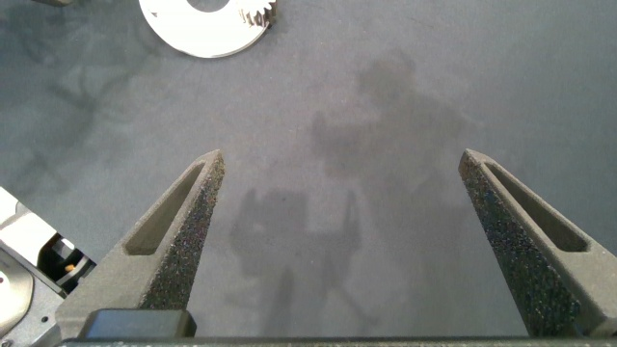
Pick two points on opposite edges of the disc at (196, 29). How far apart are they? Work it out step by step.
Real span: about 11.3 cm
Endpoints: (152, 29), (266, 29)
Span in pixels = 266 - 152 = 114 px
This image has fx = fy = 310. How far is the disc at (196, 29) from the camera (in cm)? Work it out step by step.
Depth = focal length * real span / span in pixels = 310 * 11.3 / 114 = 30.7 cm
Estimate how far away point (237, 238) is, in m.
0.32
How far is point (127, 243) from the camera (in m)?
0.08
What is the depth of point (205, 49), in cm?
31.5
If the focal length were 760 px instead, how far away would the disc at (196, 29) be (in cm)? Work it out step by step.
Depth = focal length * real span / span in pixels = 760 * 11.3 / 114 = 75.3 cm
